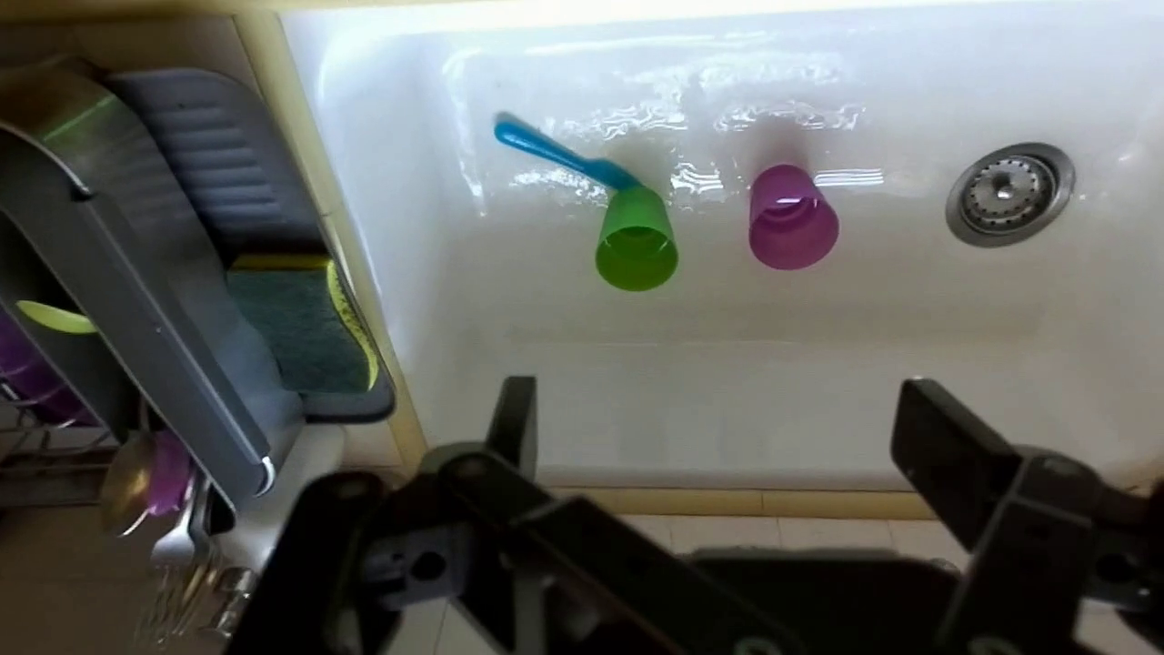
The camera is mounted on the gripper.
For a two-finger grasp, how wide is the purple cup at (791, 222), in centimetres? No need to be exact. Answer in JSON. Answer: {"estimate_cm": 7}
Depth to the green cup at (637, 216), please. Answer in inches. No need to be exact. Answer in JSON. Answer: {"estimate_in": 24}
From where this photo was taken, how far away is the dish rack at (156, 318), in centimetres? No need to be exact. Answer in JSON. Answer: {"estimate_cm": 39}
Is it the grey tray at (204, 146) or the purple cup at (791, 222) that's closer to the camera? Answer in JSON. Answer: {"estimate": "grey tray"}
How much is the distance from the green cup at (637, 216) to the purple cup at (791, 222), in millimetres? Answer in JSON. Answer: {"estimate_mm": 137}
